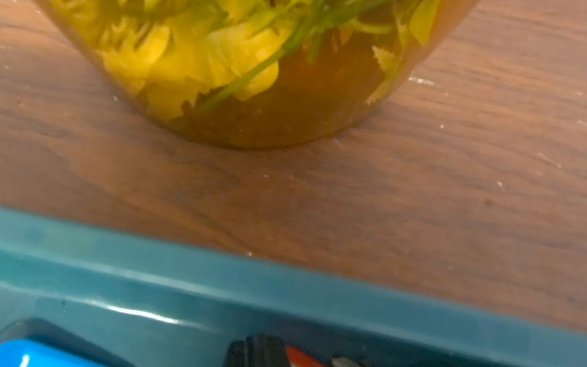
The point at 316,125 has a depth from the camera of 0.118m.
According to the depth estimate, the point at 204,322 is 0.107m from the camera.
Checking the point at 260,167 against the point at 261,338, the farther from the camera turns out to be the point at 260,167.
